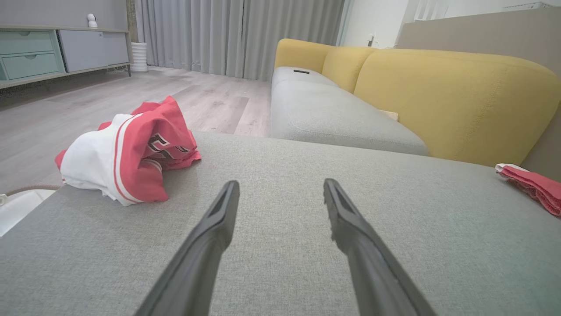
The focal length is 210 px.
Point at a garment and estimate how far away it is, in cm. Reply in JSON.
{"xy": [114, 161], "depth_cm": 22.9}
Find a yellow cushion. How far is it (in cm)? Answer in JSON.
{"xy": [345, 57], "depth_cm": 198.7}
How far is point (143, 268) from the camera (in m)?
0.204
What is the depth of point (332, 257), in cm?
24.1
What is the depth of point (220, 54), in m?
3.534
